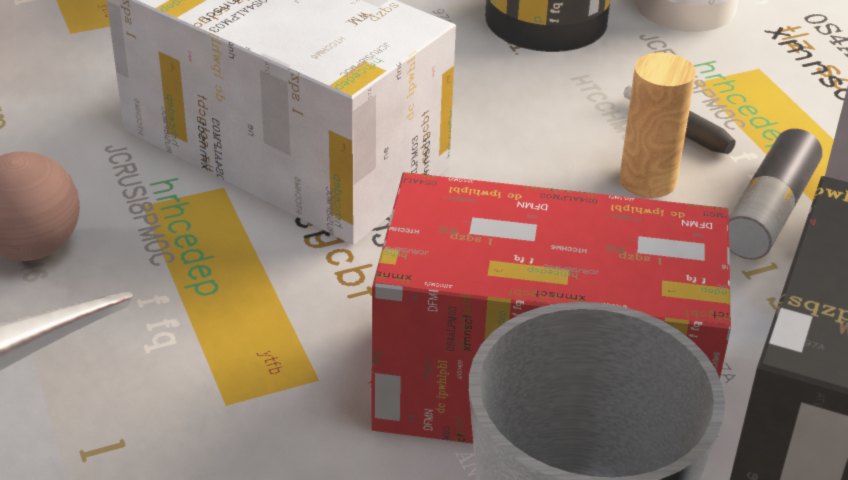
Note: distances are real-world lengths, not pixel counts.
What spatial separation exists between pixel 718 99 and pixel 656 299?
0.236m

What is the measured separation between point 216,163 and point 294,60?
0.252ft

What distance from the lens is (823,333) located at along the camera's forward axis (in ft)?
0.912

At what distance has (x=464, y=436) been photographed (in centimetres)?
50.1

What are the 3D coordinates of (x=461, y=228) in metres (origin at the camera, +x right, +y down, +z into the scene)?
(0.013, -0.004, 0.486)

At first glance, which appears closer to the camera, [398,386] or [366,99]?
[398,386]

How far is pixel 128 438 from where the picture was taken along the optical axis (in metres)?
0.502

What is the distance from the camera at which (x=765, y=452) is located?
0.283 m

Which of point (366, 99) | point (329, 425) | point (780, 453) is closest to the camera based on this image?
point (780, 453)

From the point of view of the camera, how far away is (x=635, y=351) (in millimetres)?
418

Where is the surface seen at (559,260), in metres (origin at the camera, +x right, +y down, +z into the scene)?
(0.044, 0.007, 0.474)

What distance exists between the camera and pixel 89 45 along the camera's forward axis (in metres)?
0.695

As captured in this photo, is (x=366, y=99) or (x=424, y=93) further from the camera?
(x=424, y=93)

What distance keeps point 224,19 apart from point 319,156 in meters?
0.068

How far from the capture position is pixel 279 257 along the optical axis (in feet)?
1.897

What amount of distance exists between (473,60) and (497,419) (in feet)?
1.006

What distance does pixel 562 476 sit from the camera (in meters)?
0.366
